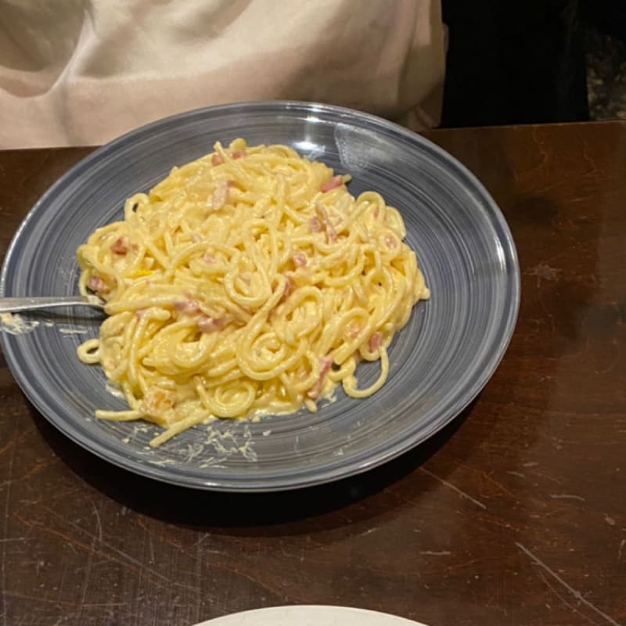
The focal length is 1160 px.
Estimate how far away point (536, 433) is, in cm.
57.1
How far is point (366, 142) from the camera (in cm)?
68.3
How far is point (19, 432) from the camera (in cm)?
58.6
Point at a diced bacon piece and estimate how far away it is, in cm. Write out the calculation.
Position in the image: (322, 375)
Edge pixels: (313, 398), (329, 356)
Apparent span = √((329 - 313)² + (398 - 356)²) = 45 px
Physical span ≈ 2.3 cm
Depth = focal length × physical span / apparent span = 1160 × 2.3 / 45 = 59.3 cm
